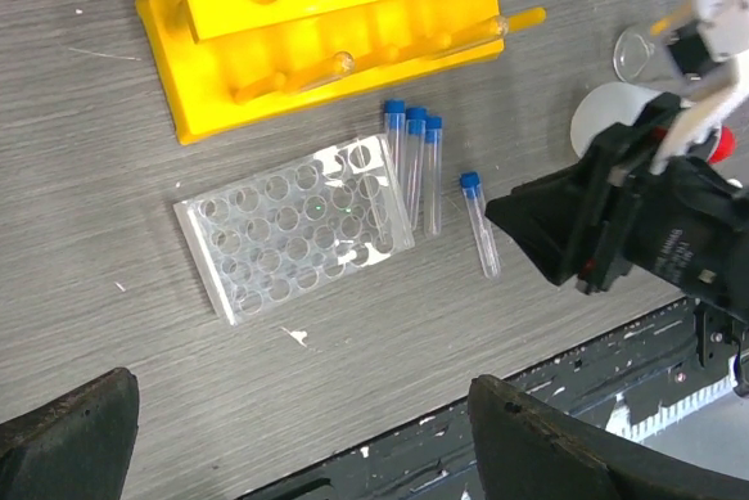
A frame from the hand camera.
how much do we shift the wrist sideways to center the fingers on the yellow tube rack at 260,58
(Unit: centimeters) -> That's 2.6 cm left.
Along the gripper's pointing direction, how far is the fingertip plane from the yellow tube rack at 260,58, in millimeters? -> Around 235 mm forward.
